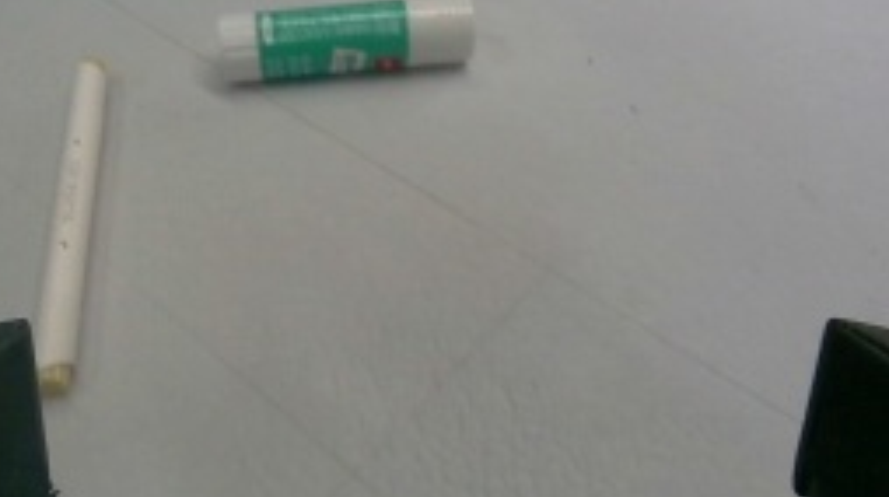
Q1. In the picture, would the green-and-white glue stick at column 344, row 36 be moved right or left to get to the white stick at column 64, row 211?
A1. Left.

Q2. In terms of width, is the green-and-white glue stick at column 344, row 36 larger than 1 cm? Answer yes or no.
A2. Yes.

Q3. Which is it in the photo: is the white stick at column 64, row 211 up or down from the green-and-white glue stick at column 344, row 36?
A3. Down.

